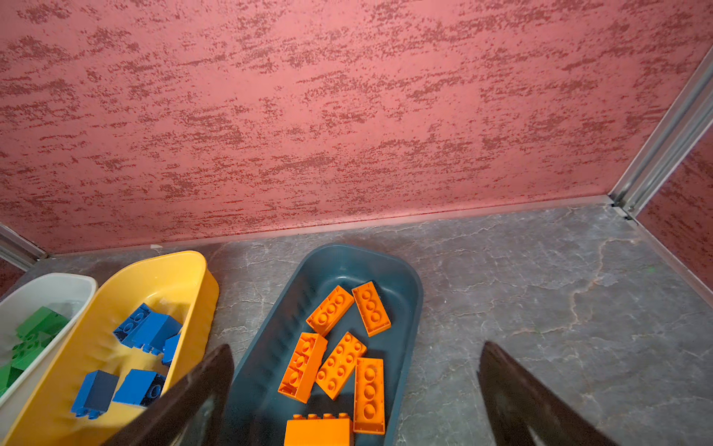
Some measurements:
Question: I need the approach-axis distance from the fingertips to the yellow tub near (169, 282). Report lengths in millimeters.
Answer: About 266 millimeters, forward only.

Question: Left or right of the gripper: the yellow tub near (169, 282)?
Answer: Left!

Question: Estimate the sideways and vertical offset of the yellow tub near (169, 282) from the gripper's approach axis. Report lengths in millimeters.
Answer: The sideways and vertical offset from the gripper's axis to the yellow tub near (169, 282) is 299 millimeters left and 191 millimeters down.

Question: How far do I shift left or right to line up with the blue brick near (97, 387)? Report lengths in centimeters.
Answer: About 31.2 centimeters left.

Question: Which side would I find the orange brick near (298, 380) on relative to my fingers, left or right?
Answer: Easy: left.

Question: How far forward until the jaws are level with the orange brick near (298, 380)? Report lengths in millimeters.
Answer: 113 millimeters ahead.

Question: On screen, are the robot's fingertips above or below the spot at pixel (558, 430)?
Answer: In the picture, the robot's fingertips are above the spot at pixel (558, 430).

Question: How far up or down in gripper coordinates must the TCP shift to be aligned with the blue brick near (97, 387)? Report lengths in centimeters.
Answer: For the arm to point straight at the blue brick near (97, 387), its up/down shift in the tool frame is 22.9 centimeters down.

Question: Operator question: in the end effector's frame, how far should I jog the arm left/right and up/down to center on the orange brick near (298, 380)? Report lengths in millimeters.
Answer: The gripper should go 58 millimeters left and 194 millimeters down.

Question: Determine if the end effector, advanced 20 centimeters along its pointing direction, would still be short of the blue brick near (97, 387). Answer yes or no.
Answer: No.

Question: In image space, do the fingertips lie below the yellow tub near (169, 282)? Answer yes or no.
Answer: Yes.

